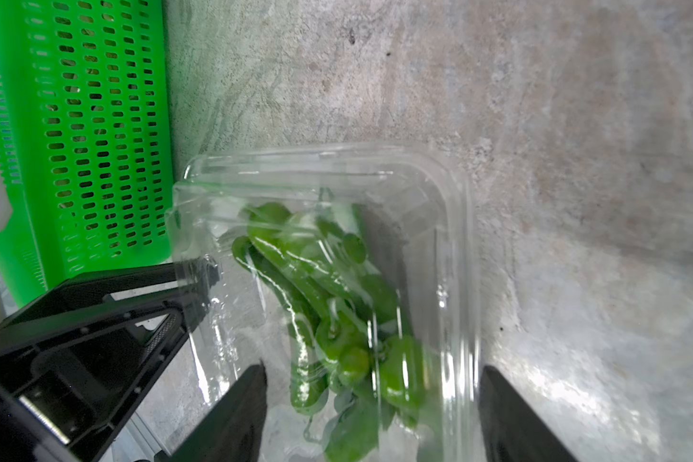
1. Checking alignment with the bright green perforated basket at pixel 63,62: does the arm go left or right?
left
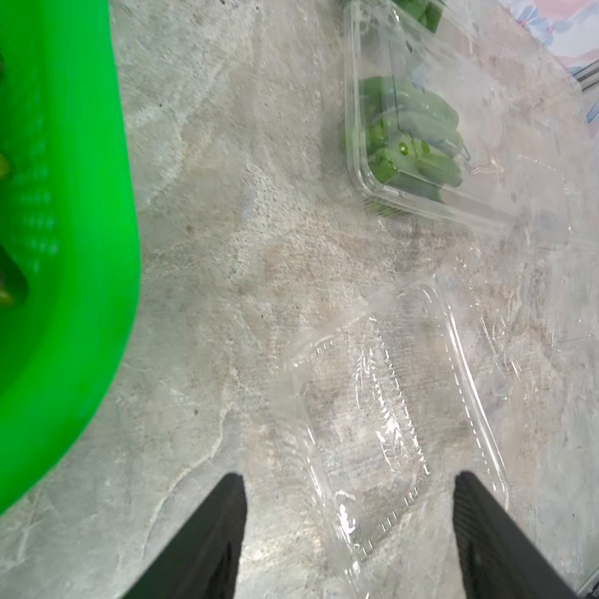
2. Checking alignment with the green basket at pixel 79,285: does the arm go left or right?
left
